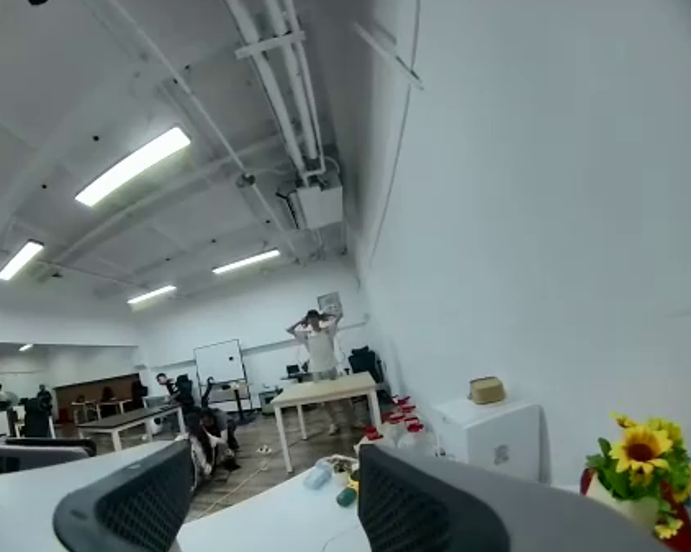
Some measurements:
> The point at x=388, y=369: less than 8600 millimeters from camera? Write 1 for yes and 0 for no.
1
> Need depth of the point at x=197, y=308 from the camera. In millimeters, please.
5234 millimeters
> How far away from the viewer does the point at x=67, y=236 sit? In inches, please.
97.1 inches
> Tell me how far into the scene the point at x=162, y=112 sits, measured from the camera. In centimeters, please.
196.5 centimeters
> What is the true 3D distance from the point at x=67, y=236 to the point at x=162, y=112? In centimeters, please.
280.9 centimeters
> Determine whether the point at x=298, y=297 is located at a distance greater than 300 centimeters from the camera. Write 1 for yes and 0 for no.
1
